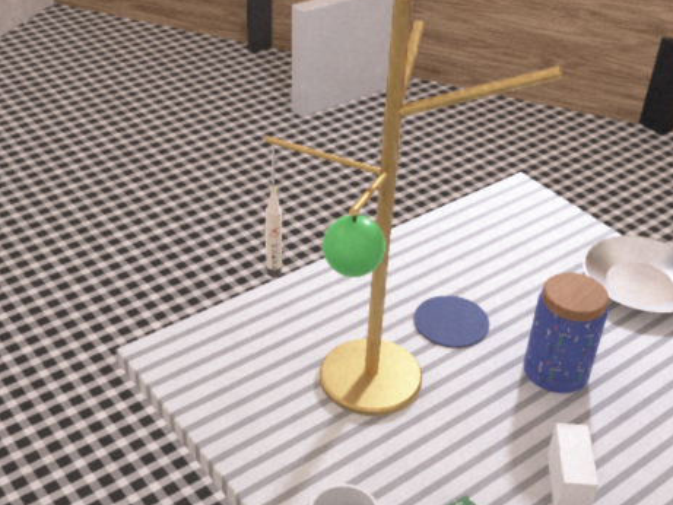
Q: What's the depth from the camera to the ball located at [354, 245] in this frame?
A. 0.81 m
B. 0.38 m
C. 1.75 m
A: A
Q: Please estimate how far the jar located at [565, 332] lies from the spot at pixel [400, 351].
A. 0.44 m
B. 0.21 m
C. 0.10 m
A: B
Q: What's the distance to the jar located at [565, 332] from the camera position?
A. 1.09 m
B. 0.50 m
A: A
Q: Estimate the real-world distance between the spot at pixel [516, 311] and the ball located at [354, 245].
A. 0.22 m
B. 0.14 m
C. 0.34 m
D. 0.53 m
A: D
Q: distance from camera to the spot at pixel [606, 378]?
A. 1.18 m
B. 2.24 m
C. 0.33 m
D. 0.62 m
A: A
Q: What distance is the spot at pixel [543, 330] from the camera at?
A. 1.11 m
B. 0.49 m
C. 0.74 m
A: A
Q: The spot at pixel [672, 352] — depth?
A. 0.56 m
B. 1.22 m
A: B
